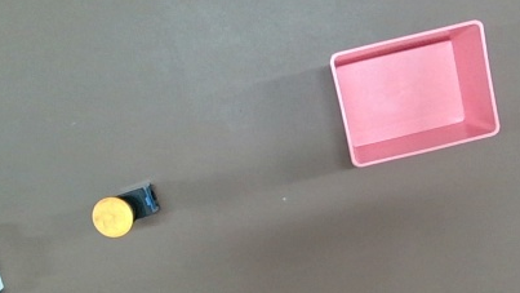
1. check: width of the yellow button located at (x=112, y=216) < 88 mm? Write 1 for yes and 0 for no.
1
